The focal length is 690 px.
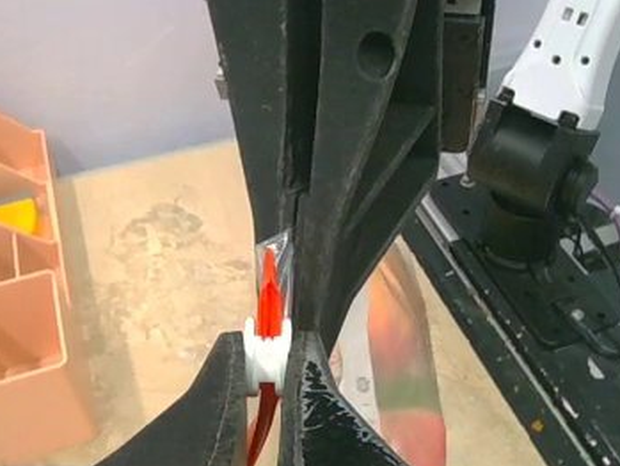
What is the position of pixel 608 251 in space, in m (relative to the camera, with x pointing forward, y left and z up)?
(0.578, -0.251, -0.016)

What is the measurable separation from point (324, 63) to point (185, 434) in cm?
8.2

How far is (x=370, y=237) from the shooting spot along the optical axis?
18.3 centimetres

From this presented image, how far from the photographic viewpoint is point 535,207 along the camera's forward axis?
0.50 m

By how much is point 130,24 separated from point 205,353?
328 mm

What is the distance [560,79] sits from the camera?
459 mm

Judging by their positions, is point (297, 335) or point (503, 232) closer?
point (297, 335)

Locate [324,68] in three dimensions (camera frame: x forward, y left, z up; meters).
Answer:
(0.142, -0.003, 0.034)

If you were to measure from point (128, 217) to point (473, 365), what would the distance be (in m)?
0.33

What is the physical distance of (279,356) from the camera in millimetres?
133

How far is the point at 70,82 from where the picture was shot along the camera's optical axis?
0.67m

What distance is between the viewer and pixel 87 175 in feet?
2.26

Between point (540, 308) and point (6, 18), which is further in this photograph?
point (6, 18)

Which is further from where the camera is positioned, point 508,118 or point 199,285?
point 199,285

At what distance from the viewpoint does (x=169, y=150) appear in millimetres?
756

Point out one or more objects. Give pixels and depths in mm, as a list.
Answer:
- white slider [267,363]: 132 mm

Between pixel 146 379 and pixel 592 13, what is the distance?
15.75 inches

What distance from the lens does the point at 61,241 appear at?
22.04 inches
